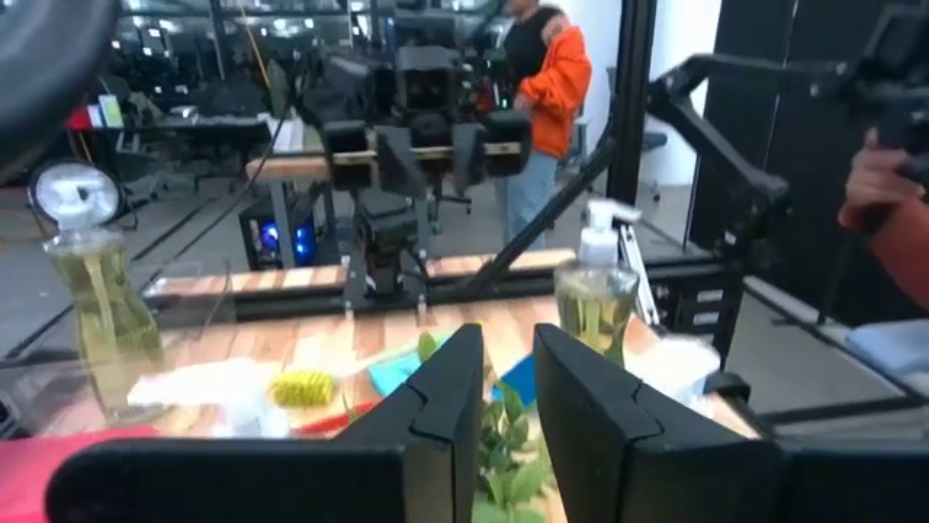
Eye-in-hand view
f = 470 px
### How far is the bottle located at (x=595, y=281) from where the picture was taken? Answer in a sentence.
Looking through the camera, the bottle located at (x=595, y=281) is about 346 millimetres away.

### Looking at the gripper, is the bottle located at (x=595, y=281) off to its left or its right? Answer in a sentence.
Measured against the claw, the bottle located at (x=595, y=281) lies right.

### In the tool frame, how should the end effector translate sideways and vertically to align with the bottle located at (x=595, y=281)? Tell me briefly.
Move the gripper 83 millimetres right and 73 millimetres down.

